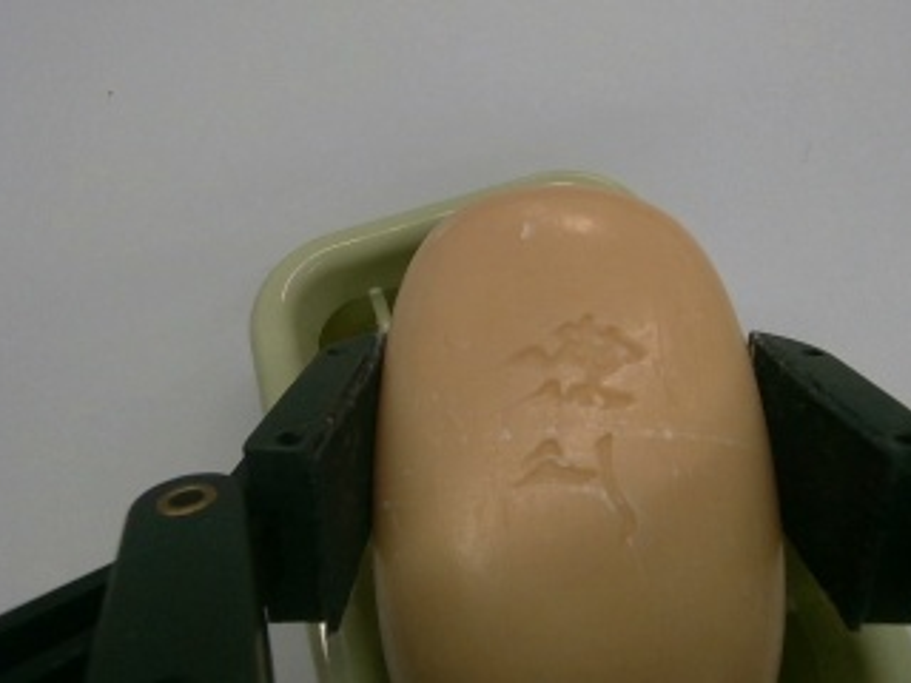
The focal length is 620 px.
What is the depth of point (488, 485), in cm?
7.4
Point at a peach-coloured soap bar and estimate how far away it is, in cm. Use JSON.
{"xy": [579, 536], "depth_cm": 7.1}
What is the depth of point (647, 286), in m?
0.086
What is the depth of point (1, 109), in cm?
19.0
